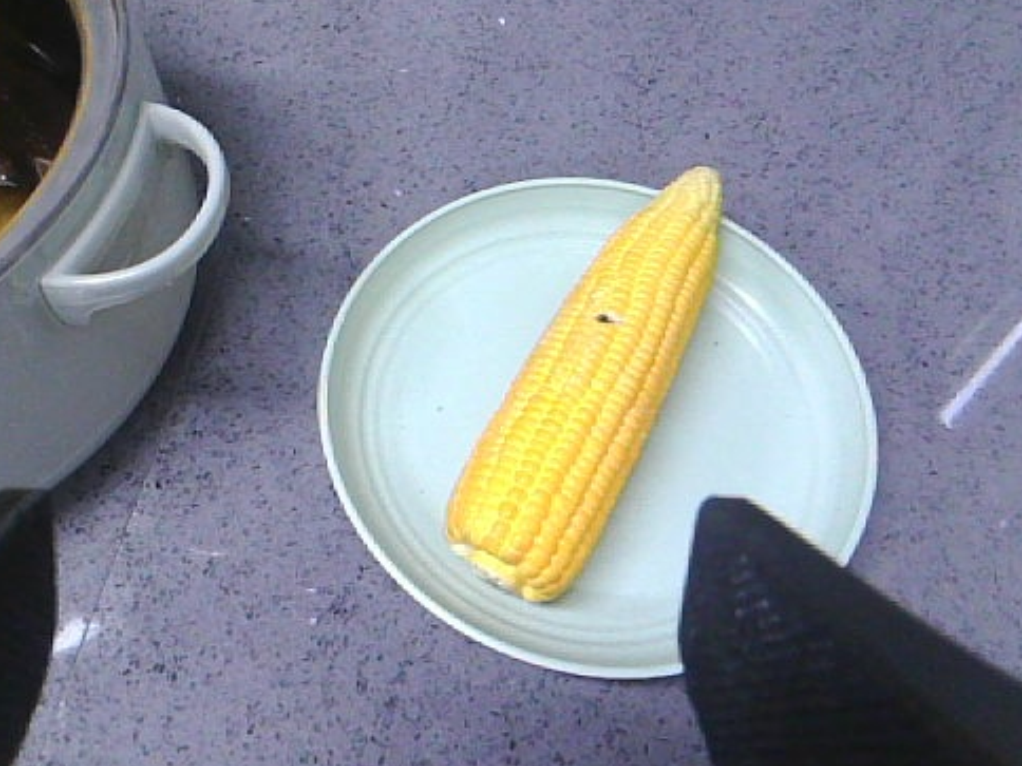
(1) What's the length of the vector from the white plate @ (767,416) to the brighter cob @ (556,456)?
Solution: About 10 cm apart.
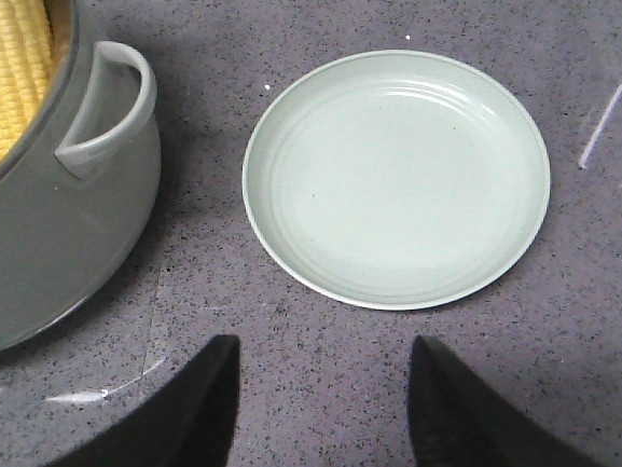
(2) What's the length of the vector from the white plate @ (398,172) to the brighter cob @ (17,38)?
Solution: About 23 cm apart.
